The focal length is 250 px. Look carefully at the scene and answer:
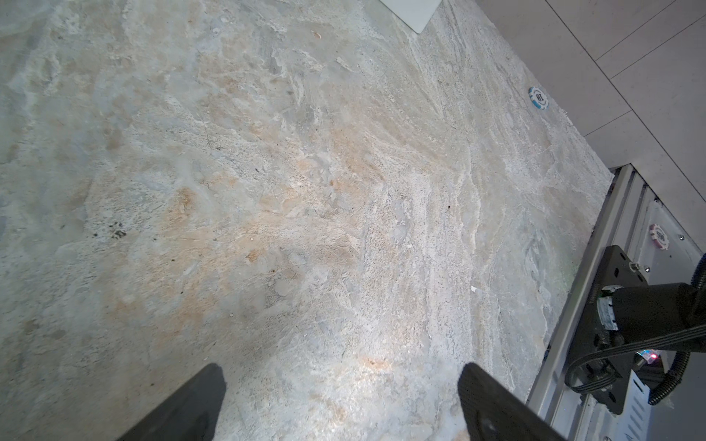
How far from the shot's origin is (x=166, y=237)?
16.6 centimetres

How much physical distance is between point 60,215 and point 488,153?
402 millimetres

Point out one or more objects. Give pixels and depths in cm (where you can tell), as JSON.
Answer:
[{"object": "blue chip", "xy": [538, 98], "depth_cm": 40.6}, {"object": "red chip", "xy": [659, 236]}]

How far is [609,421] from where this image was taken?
0.841 feet

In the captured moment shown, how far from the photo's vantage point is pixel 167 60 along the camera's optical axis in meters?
0.20

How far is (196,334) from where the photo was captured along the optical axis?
157 millimetres

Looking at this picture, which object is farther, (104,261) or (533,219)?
(533,219)

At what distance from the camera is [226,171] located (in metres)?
0.19

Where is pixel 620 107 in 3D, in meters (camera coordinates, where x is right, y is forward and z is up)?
(0.457, 0.407, 0.191)

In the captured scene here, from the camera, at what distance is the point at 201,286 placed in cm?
16.5

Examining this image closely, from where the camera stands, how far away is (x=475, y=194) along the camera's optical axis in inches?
11.16

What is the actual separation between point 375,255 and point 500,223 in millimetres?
169

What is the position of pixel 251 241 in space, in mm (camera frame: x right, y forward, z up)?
(-69, 184, -8)

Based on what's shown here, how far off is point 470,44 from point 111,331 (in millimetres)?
513

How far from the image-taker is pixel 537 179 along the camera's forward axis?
339 mm

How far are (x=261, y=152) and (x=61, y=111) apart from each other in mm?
128

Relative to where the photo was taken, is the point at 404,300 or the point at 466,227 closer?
the point at 404,300

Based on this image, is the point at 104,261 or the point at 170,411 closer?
the point at 170,411
